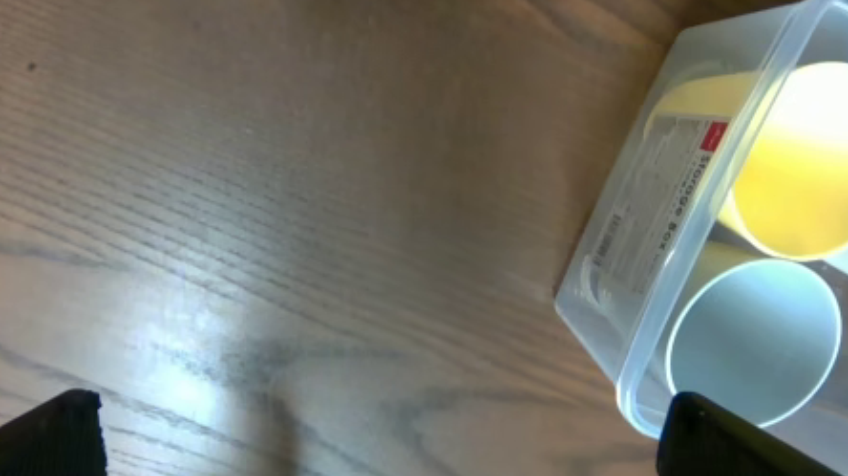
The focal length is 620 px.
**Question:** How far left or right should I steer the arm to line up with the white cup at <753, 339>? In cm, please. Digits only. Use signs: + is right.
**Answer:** 17.4

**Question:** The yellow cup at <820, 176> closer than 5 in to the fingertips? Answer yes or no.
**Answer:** No

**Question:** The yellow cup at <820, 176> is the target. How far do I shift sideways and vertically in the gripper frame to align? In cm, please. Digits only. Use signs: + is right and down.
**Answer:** (18.6, 2.9)

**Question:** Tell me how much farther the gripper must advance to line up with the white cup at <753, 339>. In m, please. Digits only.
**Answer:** 0.155

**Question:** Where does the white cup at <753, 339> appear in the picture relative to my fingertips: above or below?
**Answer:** Above

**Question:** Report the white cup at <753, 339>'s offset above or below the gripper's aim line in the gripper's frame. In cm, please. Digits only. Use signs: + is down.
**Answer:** 10.6

